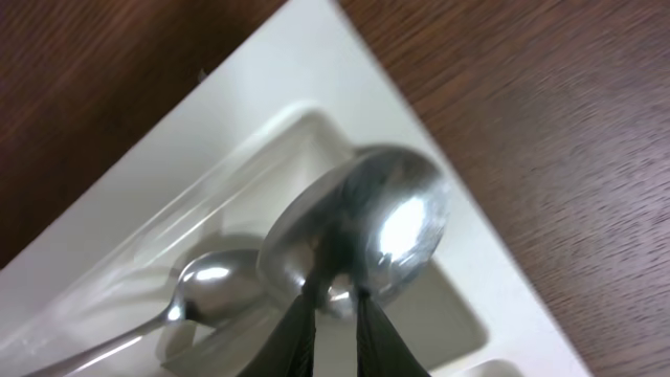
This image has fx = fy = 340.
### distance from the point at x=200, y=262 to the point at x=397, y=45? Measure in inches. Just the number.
5

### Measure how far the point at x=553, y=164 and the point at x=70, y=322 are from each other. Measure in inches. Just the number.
10

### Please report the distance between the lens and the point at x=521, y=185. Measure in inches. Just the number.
5

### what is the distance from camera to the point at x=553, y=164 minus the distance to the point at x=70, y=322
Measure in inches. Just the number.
-2

